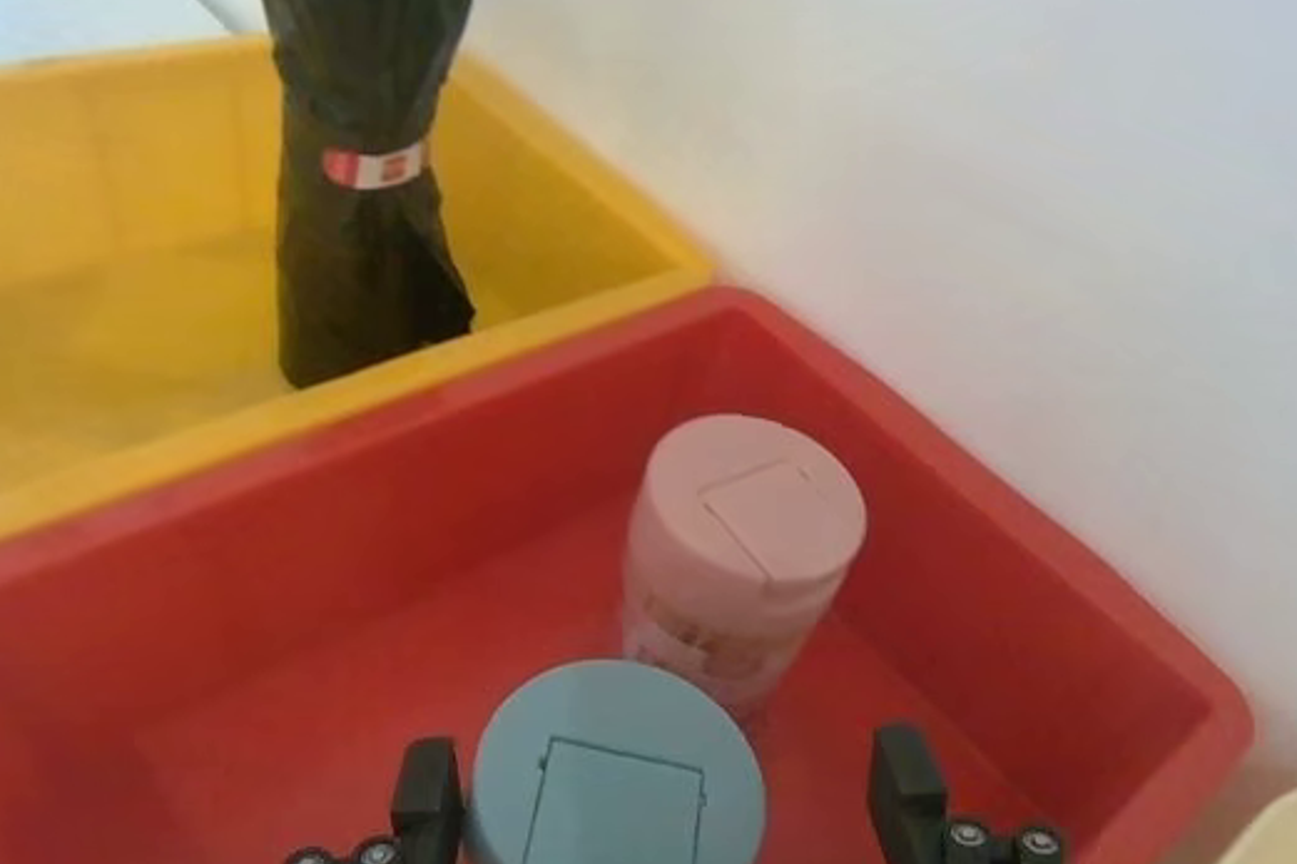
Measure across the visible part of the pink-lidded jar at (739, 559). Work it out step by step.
Real size ≈ 4.6 cm
Edges: (637, 506), (829, 606)
Apparent size = √((829 − 637)² + (606 − 506)²) = 216 px
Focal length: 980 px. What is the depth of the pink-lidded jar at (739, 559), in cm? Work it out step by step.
Distance = focal length × real size ÷ apparent size = 980 × 4.6 ÷ 216 = 20.9 cm
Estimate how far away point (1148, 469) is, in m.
0.23
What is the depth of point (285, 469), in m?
0.21
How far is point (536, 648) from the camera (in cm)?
26.6
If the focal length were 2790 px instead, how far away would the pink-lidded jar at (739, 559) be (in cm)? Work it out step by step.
Distance = focal length × real size ÷ apparent size = 2790 × 4.6 ÷ 216 = 59.4 cm
